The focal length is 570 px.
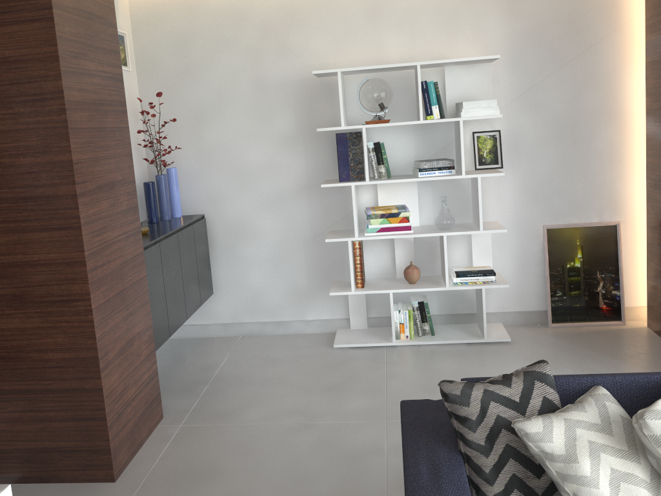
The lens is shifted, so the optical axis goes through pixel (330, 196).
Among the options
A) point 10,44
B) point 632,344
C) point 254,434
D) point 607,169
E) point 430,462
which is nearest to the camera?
point 430,462

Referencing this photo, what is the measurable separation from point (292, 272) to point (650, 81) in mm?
2624

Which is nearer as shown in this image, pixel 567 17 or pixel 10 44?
pixel 10 44

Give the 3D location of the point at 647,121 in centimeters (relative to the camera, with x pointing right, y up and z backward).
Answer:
(199, 48, -358)

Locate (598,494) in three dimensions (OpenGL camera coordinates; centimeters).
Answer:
(69, -77, -148)

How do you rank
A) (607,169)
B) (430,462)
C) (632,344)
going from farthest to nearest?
(607,169) → (632,344) → (430,462)

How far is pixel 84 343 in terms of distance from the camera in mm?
2419

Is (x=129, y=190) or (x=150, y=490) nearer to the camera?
(x=150, y=490)

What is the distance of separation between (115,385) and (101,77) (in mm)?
1390

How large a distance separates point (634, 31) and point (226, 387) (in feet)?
11.1

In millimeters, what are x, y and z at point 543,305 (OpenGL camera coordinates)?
(1468, -745, -3935)

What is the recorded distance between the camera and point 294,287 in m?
4.09

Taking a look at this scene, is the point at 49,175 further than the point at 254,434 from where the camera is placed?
No

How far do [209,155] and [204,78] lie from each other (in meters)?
0.53

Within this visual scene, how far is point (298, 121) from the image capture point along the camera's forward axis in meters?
3.93

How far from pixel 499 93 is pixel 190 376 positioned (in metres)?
2.69

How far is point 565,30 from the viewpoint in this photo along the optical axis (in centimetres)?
369

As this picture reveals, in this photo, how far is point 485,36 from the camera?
12.3ft

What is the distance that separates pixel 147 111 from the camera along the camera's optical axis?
12.3 ft

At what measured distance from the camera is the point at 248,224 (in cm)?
406

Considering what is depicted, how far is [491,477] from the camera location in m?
1.60

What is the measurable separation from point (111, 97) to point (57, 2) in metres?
0.51

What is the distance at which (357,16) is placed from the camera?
150 inches
